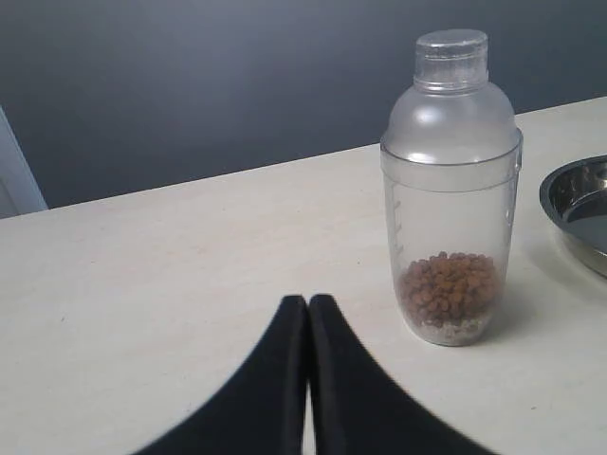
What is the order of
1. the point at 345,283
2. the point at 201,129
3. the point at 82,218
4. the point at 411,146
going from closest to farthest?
the point at 411,146 < the point at 345,283 < the point at 82,218 < the point at 201,129

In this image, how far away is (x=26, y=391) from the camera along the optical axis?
1.205 feet

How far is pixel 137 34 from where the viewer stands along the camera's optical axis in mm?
781

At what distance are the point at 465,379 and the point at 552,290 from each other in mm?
126

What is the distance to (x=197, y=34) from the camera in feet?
2.628

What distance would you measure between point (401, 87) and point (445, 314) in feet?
2.221

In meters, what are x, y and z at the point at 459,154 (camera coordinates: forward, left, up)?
(0.271, -0.091, 0.030)

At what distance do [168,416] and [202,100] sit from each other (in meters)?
0.634

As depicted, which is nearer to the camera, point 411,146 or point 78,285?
point 411,146

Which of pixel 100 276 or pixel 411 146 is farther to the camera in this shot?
pixel 100 276

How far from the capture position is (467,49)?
0.852 ft

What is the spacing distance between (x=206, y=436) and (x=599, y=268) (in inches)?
16.28

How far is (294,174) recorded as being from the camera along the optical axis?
2.147ft

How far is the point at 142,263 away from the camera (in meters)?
0.502

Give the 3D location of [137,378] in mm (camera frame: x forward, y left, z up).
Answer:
(363, 127, -133)

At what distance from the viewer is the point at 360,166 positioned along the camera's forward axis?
652mm

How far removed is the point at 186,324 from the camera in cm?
40.9
